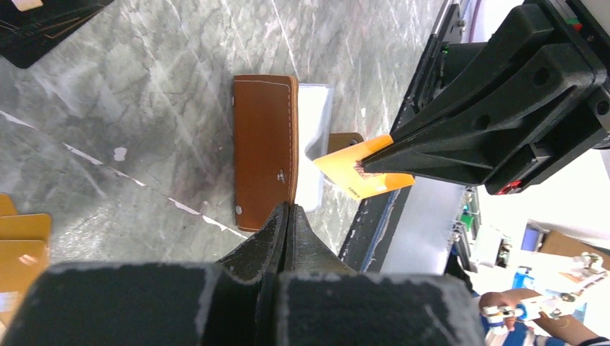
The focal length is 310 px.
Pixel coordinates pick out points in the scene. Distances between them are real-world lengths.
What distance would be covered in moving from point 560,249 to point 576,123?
8.184ft

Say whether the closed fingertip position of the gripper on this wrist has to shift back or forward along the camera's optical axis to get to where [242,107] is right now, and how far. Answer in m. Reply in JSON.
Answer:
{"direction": "forward", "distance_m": 0.043}

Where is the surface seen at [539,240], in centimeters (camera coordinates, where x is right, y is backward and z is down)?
(162.9, -212.2, 45.1)

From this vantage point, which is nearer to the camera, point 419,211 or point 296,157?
point 296,157

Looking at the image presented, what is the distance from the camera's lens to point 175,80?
171mm

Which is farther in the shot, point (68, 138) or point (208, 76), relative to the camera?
point (208, 76)

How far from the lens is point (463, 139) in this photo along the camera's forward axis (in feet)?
0.61

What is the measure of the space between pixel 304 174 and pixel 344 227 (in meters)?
0.13

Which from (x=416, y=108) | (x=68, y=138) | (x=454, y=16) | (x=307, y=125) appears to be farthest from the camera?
(x=454, y=16)

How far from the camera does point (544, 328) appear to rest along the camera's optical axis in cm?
99.9

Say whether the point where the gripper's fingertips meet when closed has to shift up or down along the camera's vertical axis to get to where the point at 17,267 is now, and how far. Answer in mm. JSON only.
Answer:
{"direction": "down", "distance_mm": 22}

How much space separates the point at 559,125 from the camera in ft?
0.52

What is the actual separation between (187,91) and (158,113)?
0.070 feet

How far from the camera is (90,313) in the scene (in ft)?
0.10

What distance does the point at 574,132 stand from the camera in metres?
0.15

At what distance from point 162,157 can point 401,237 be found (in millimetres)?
412

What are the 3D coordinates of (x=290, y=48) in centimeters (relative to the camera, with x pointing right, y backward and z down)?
(-1.0, -23.4, -9.5)

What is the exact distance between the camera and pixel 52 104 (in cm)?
13.1

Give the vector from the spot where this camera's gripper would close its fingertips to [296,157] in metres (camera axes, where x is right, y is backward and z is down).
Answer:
(0.002, -0.030, -0.027)

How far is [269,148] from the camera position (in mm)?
187

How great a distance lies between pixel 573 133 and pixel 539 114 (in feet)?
0.07

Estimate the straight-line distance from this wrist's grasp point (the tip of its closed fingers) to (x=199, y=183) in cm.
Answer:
7.6

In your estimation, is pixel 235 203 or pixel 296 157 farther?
pixel 235 203

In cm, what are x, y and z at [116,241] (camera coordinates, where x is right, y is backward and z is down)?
(-9.8, -16.2, 3.5)

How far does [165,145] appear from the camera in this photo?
0.17 m

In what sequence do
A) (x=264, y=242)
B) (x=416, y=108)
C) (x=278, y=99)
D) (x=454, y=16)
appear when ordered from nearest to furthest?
(x=264, y=242) → (x=278, y=99) → (x=416, y=108) → (x=454, y=16)

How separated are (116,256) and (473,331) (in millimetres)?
179
